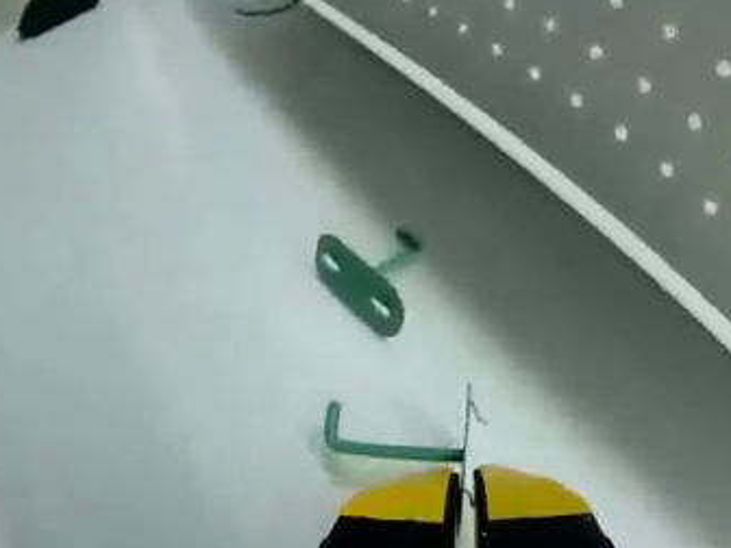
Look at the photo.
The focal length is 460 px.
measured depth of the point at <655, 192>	165 millimeters
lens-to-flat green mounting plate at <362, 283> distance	160 millimeters
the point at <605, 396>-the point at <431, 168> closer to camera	the point at <605, 396>
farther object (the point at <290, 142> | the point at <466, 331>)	the point at <290, 142>
